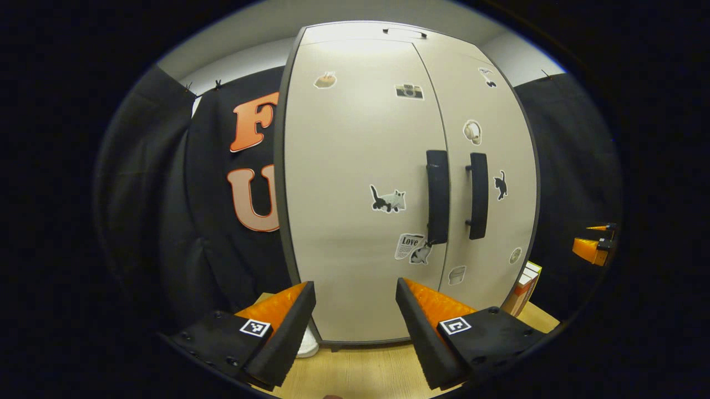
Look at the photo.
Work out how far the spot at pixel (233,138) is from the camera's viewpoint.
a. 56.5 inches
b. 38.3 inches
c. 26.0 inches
c
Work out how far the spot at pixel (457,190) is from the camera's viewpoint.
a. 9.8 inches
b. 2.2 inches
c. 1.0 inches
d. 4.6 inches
a
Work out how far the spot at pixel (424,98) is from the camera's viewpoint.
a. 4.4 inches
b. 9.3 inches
b
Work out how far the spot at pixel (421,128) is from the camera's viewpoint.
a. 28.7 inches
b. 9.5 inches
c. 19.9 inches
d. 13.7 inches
b
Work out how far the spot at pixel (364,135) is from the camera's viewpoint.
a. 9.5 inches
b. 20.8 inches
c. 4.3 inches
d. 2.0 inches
a
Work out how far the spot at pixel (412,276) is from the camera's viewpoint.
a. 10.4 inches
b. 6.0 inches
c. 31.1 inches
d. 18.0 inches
a
